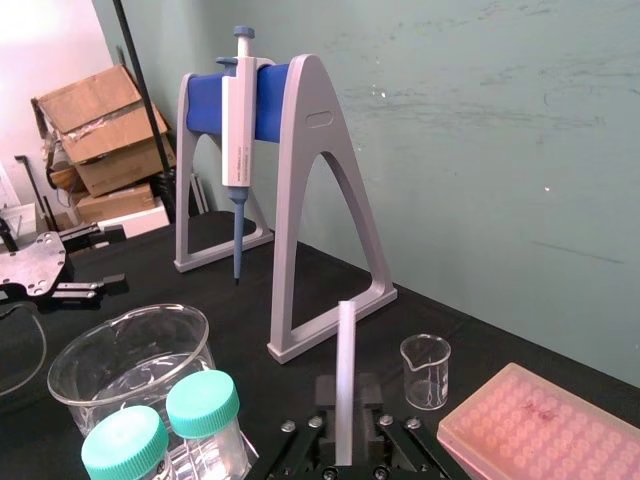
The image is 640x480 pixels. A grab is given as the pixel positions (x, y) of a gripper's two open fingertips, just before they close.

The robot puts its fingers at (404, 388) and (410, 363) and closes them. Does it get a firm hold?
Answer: No

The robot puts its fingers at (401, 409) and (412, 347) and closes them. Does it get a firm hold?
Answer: Yes

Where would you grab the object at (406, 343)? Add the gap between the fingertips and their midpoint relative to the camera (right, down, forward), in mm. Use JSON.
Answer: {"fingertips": [[388, 375], [464, 379]], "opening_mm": 60, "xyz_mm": [84, 108, 325]}

